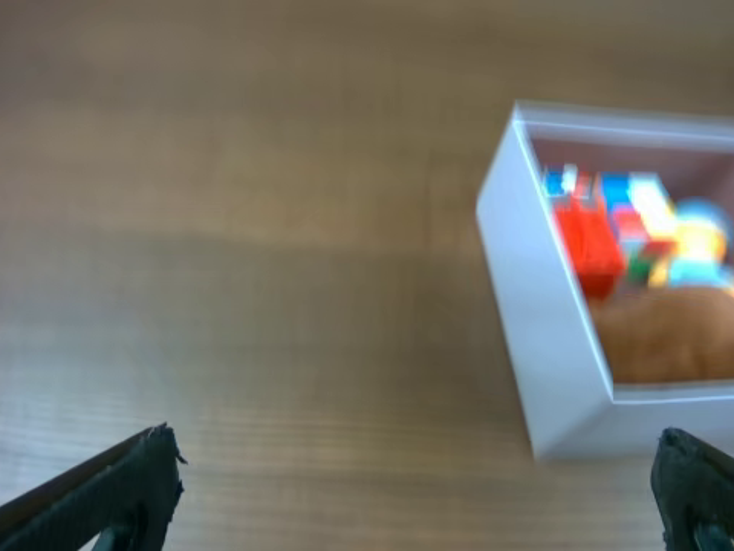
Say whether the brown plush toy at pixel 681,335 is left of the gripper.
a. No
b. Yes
a
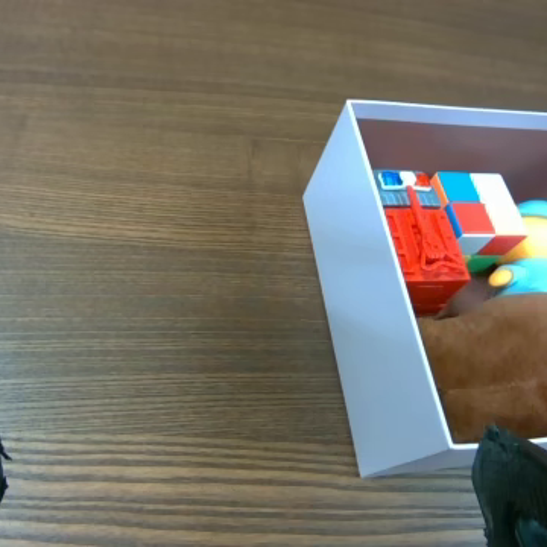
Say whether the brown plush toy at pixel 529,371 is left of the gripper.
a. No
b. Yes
a
